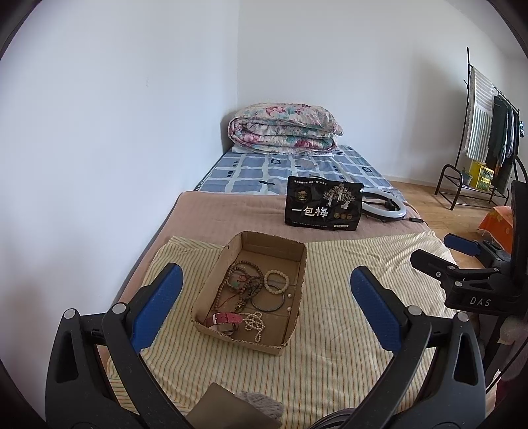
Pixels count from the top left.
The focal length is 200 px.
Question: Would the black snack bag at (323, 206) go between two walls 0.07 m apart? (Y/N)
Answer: N

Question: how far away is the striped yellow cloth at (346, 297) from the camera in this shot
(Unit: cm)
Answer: ~39.3 cm

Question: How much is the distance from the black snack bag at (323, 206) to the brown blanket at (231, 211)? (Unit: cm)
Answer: ~30.2 cm

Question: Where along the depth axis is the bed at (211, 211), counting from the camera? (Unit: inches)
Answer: ~26.5 in

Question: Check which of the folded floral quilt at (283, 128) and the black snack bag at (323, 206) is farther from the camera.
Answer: the folded floral quilt

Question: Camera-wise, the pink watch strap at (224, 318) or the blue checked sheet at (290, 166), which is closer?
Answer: the pink watch strap

